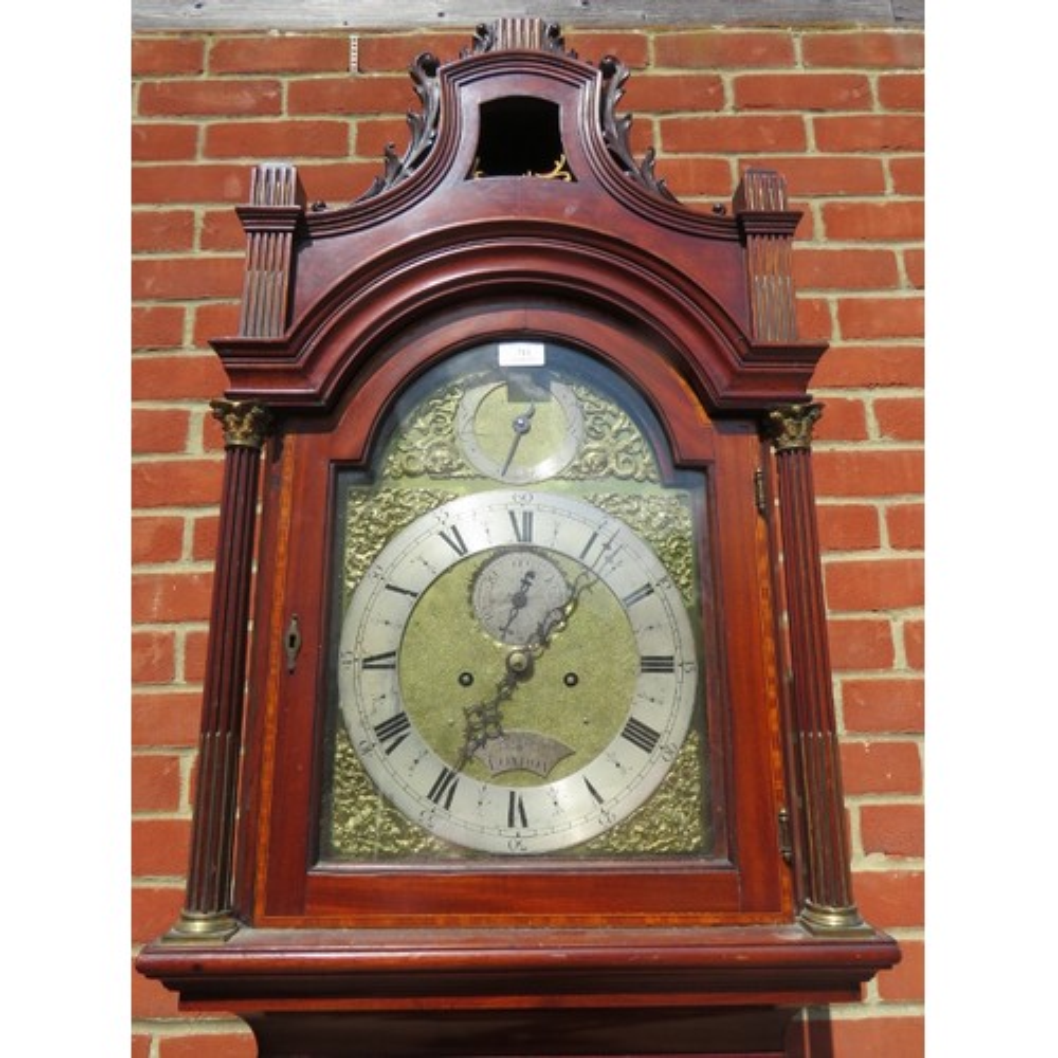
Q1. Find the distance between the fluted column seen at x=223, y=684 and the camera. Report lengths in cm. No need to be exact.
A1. Roughly 125 centimeters

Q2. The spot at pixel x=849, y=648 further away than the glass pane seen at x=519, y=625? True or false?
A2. True

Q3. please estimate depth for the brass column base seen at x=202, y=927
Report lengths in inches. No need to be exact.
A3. Roughly 47 inches

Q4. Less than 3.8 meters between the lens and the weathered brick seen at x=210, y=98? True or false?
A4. True

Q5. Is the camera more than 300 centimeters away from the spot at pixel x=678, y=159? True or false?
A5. False

